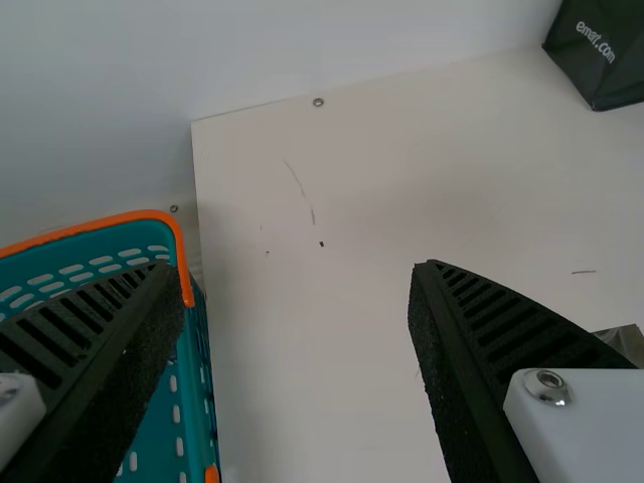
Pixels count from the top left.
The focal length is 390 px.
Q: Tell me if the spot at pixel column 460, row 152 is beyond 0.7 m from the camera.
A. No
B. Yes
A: A
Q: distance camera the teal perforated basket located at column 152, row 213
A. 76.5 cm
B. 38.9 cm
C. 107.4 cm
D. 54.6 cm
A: B
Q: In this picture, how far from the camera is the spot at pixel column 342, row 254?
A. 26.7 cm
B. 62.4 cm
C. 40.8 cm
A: C
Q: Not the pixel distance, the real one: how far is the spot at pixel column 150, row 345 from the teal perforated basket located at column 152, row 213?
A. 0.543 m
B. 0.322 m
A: B
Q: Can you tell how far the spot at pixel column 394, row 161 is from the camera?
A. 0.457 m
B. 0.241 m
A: A
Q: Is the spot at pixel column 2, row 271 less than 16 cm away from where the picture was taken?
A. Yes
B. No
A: B
